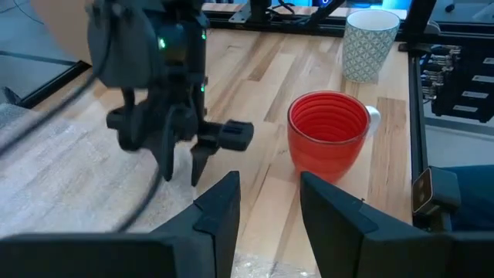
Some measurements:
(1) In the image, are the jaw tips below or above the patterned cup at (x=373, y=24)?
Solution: In the image, the jaw tips are below the patterned cup at (x=373, y=24).
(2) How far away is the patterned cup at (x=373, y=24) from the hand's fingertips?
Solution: The fingertips are 0.413 metres from the patterned cup at (x=373, y=24).
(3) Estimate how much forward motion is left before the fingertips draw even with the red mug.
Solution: The red mug: 0.215 metres.
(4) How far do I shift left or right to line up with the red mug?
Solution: Estimate: 0.099 metres right.
